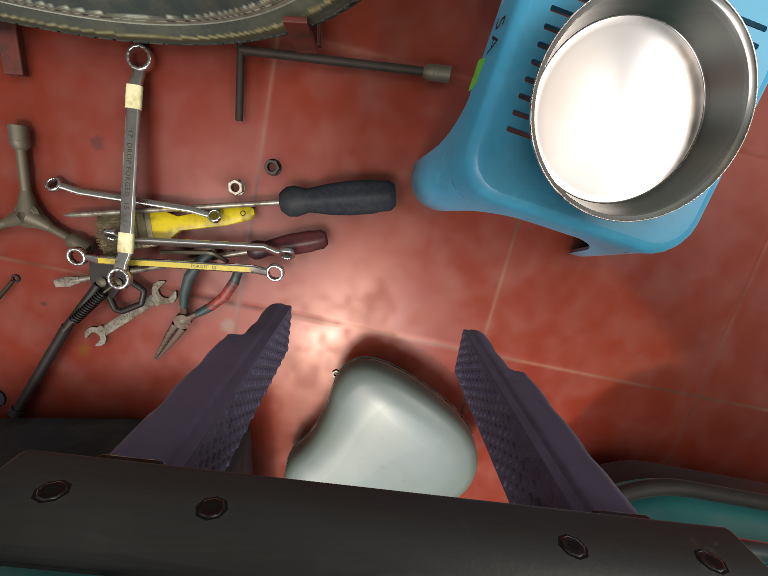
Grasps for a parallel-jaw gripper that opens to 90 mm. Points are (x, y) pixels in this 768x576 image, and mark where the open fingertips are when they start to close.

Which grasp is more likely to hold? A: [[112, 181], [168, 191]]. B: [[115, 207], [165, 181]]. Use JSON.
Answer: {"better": "A", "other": "off_balance"}

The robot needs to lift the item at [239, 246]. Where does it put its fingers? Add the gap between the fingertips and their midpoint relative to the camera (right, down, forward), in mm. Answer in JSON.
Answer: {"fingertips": [[179, 271], [181, 228]], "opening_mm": 50, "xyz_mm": [-231, -43, 468]}

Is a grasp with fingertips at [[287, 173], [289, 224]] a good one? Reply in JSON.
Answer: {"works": false, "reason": "off_balance"}

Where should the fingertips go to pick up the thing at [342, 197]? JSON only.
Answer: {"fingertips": [[337, 171], [340, 223]]}

